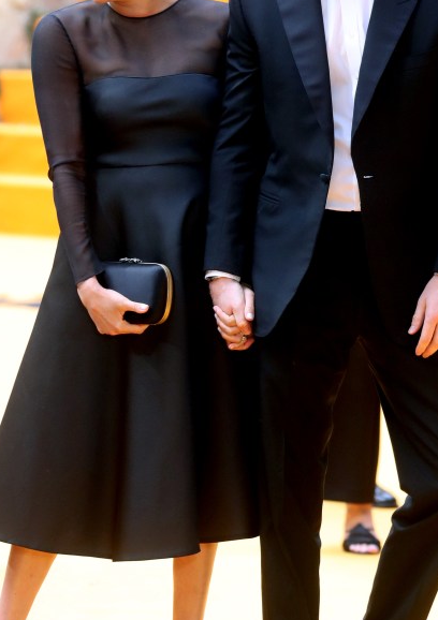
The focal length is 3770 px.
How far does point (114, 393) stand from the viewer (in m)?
7.53

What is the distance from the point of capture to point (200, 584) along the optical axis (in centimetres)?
773

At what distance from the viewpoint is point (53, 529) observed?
24.5 feet

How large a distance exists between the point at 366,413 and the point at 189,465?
321 centimetres

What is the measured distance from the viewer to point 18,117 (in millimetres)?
27741

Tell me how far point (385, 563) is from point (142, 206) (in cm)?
87

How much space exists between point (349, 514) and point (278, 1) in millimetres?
3817

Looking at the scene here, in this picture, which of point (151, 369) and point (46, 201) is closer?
point (151, 369)

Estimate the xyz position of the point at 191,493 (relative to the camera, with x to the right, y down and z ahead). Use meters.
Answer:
(-0.05, 0.36, 7.40)

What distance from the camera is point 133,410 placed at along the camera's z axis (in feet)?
24.6

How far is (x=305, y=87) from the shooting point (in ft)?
23.6

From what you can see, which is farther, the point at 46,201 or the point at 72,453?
the point at 46,201

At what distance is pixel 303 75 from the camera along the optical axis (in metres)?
7.18

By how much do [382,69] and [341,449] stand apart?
369 cm

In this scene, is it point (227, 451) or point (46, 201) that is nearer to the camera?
point (227, 451)

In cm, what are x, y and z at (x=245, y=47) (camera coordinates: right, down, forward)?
(5, -52, 740)

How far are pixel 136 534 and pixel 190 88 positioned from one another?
0.90m

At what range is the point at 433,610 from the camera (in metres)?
9.79

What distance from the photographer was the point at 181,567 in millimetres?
7714

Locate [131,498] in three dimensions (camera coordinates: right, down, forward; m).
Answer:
(-0.17, 0.37, 7.41)

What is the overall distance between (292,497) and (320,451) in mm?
124
